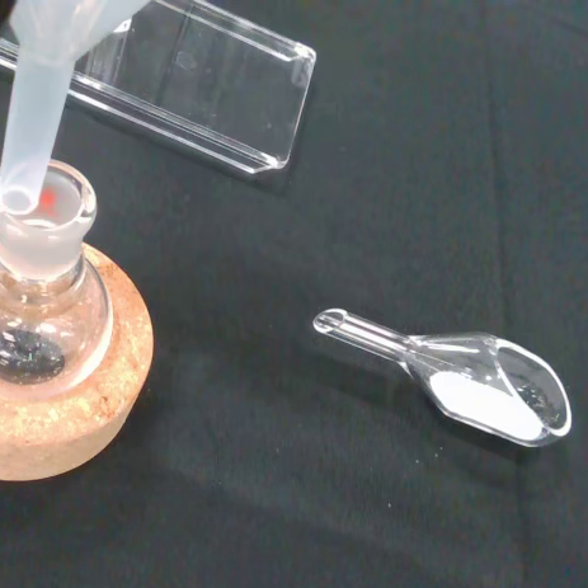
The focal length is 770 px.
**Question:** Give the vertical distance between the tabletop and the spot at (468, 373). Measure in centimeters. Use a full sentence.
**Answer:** The spot at (468, 373) is 1.7 cm above the tabletop.

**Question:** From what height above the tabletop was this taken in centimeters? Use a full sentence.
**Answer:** The lens's height over the tabletop is 23.4 cm.

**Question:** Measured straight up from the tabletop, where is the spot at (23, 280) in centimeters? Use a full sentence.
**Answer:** Measured up from the tabletop, the spot at (23, 280) is at 6.1 cm.

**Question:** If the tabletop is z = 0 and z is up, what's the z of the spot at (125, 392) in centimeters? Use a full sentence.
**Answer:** Relative to the tabletop, the height of the spot at (125, 392) is 3.0 cm.

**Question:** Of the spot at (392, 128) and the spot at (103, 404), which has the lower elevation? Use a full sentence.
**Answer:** The one that's lower is the spot at (392, 128).

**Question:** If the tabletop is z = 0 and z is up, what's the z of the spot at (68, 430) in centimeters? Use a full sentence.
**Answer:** Relative to the tabletop, the height of the spot at (68, 430) is 2.9 cm.

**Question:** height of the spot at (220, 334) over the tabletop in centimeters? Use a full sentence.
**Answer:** Relative to the tabletop, the height of the spot at (220, 334) is 0.0 cm.

